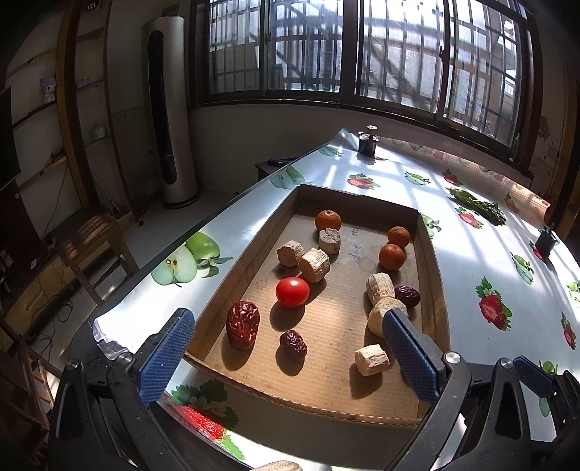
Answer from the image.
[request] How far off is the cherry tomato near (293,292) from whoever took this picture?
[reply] 7.8 inches.
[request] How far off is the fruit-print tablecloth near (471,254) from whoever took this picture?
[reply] 11.0 inches.
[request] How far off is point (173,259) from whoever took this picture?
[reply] 9.2 inches.
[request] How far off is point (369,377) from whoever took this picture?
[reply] 6.1 inches.
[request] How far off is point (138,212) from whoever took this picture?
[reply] 64.9 inches.
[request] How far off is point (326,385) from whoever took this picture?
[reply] 6.0 inches.
